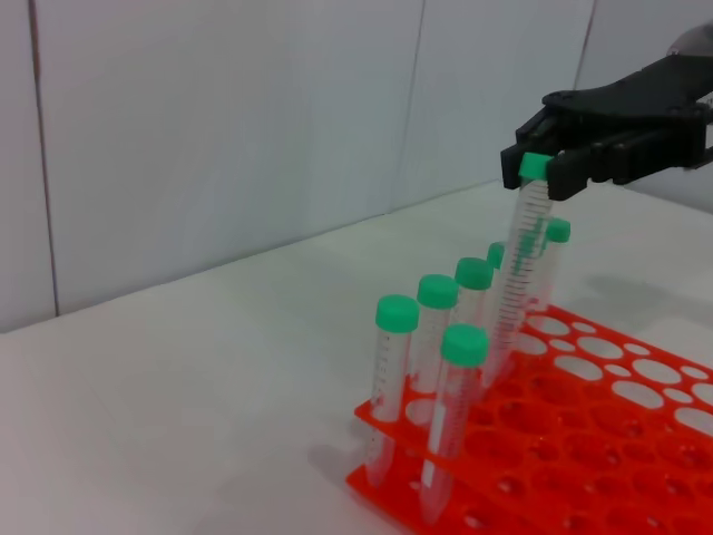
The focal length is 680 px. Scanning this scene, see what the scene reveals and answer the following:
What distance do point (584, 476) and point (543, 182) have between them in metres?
0.15

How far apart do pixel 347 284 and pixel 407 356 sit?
0.868ft

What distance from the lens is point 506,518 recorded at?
0.35 meters

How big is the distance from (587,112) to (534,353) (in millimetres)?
160

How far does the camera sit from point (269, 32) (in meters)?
0.54

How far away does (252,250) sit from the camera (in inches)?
24.35

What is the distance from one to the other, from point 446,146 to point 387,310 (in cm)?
50.5

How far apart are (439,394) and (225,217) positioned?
32.0 cm

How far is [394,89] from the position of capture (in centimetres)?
67.8

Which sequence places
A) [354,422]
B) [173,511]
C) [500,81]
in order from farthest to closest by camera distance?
1. [500,81]
2. [354,422]
3. [173,511]

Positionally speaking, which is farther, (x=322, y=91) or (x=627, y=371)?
(x=322, y=91)

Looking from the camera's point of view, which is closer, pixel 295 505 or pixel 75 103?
pixel 295 505

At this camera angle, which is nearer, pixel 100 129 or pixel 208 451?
pixel 208 451

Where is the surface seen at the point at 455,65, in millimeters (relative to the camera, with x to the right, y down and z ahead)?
(115, -222, 736)

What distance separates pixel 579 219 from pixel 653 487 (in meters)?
0.52

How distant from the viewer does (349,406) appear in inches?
17.25

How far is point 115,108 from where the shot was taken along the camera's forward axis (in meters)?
0.47

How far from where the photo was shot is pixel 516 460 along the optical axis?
345 mm

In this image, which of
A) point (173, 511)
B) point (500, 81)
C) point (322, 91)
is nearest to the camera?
point (173, 511)

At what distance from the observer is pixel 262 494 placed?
1.184 feet

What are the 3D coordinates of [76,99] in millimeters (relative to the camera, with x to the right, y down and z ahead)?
(-178, -112, 447)

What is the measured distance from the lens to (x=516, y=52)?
0.82 meters

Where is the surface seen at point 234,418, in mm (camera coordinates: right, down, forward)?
(-70, 90, 414)
